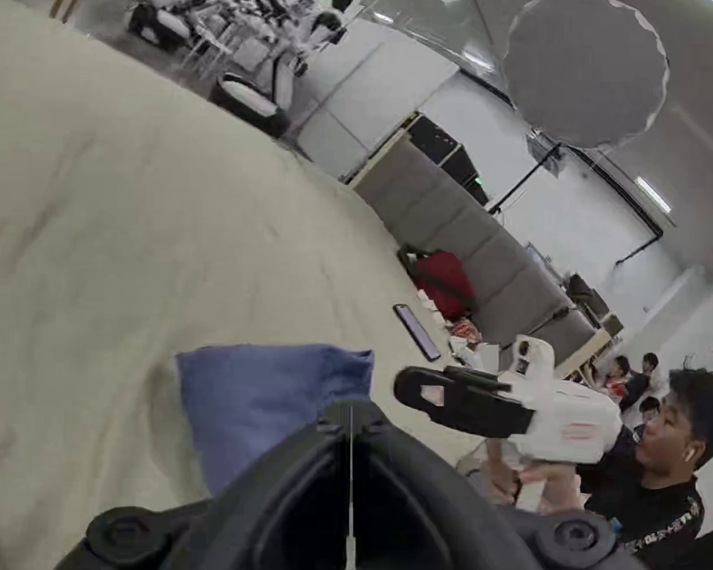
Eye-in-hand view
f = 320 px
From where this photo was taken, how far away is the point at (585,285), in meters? 6.0
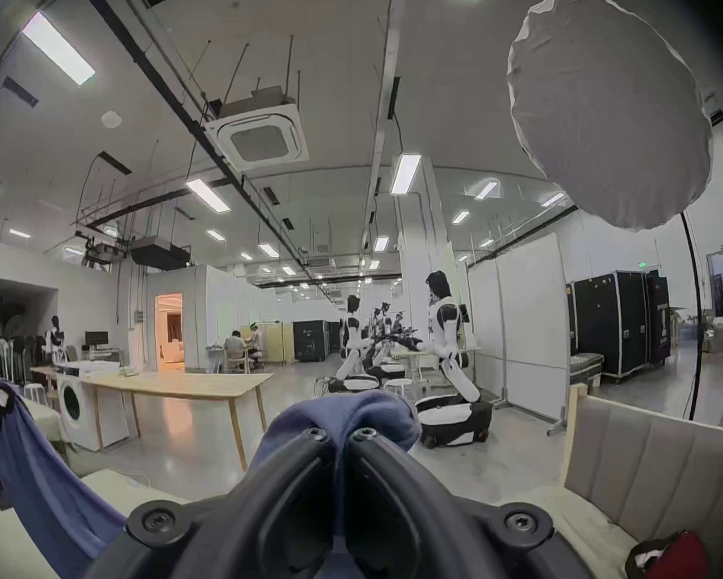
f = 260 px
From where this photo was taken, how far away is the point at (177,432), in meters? 2.2
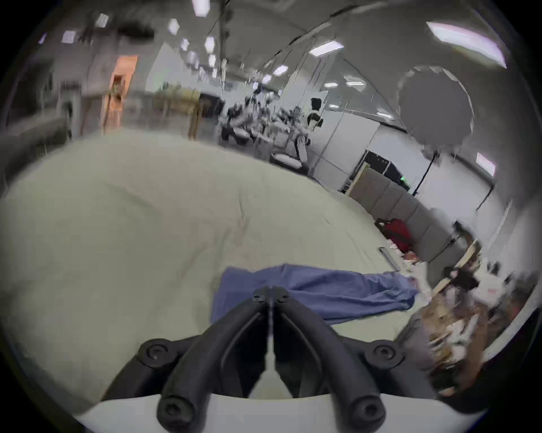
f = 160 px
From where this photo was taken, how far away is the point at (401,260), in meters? 0.7
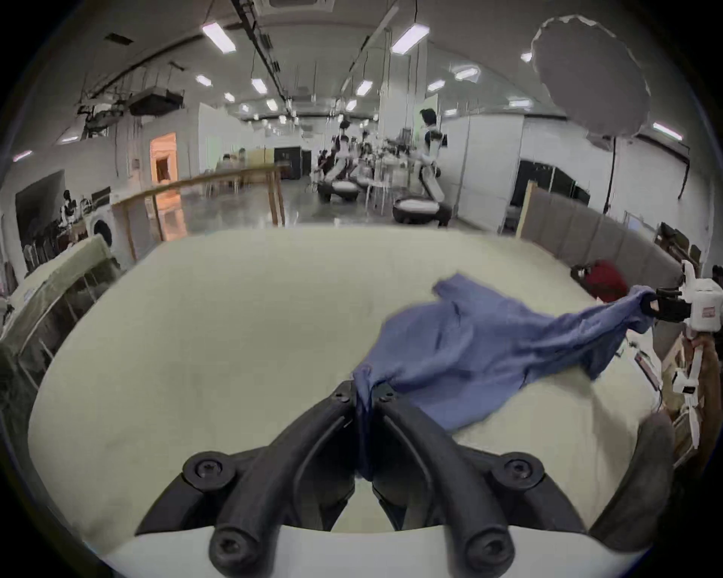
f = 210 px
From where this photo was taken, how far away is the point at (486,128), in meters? 2.1
